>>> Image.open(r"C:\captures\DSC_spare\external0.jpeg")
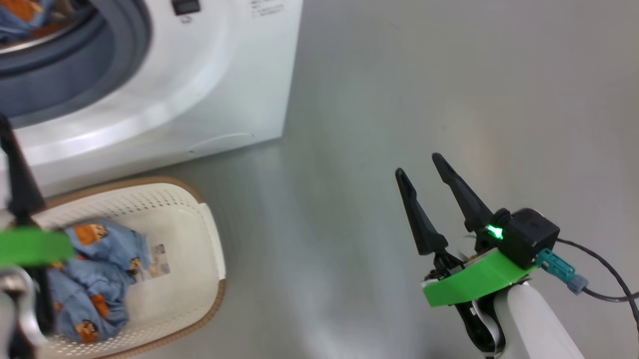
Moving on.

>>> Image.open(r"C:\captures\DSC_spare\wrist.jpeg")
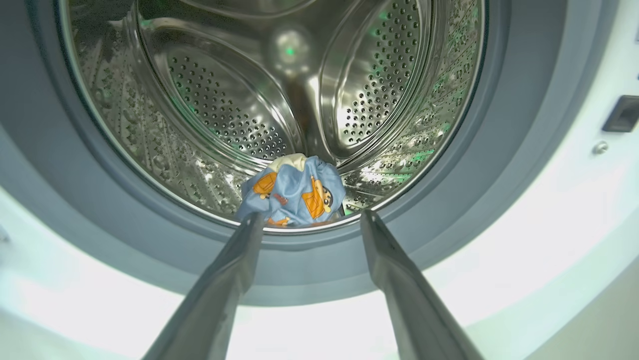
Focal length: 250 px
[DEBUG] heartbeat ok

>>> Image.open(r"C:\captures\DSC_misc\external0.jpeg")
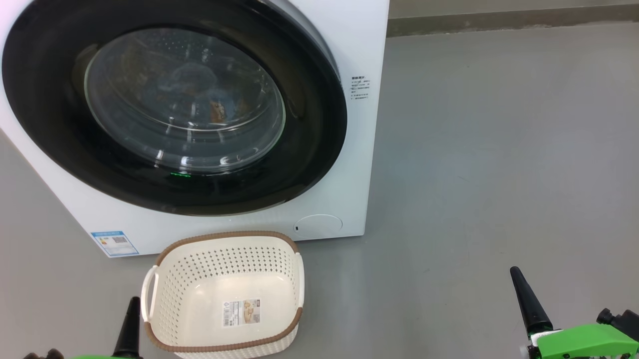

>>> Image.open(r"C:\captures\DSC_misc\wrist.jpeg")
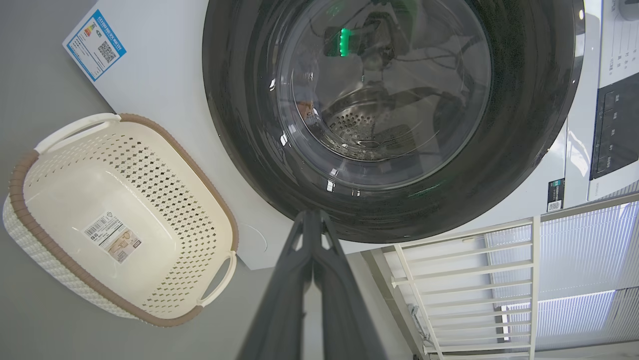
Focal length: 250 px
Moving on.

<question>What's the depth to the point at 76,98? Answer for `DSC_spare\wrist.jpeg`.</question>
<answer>14.7 centimetres</answer>
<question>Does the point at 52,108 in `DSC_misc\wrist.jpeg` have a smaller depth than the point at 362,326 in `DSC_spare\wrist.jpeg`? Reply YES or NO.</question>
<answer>NO</answer>
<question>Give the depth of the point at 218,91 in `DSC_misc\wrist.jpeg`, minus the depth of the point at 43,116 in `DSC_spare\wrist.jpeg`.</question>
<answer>20.7 centimetres</answer>
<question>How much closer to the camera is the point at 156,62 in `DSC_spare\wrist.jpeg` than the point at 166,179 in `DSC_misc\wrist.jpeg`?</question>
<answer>8.1 centimetres</answer>
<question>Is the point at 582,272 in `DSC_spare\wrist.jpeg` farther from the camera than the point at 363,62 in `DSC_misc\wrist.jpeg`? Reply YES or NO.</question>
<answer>NO</answer>
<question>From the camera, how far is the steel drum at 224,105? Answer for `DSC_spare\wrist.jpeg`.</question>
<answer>40.3 centimetres</answer>
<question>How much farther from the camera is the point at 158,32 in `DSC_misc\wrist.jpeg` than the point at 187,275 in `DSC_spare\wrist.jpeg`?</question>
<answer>15.7 centimetres</answer>
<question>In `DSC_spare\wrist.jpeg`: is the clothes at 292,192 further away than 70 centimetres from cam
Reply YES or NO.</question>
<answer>NO</answer>
